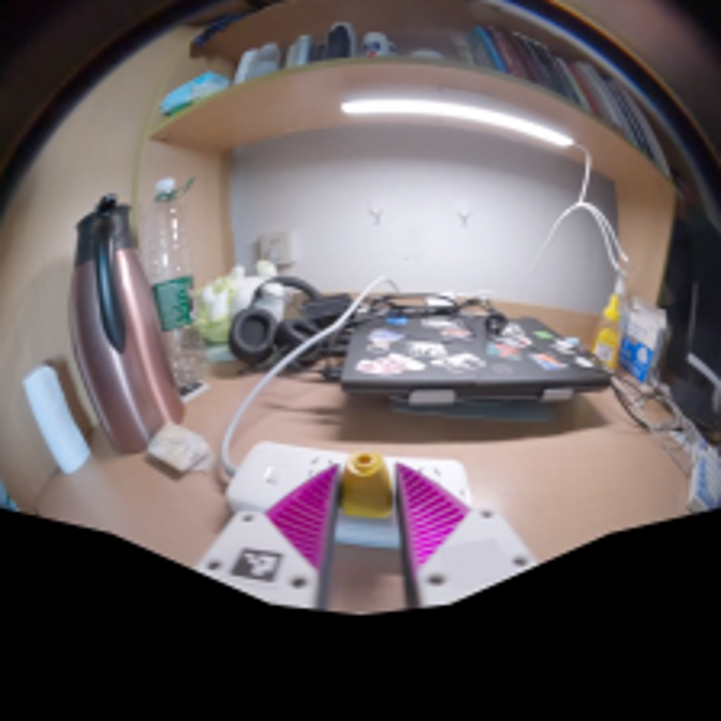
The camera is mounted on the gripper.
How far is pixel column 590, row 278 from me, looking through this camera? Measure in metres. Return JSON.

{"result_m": 0.600}

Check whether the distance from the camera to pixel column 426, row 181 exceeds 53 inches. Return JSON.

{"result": false}

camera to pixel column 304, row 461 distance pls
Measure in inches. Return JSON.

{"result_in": 8.4}

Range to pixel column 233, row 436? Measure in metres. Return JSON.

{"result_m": 0.280}

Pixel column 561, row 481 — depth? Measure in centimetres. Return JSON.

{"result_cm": 20.1}

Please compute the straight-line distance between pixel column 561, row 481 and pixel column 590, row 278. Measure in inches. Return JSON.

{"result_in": 28.8}

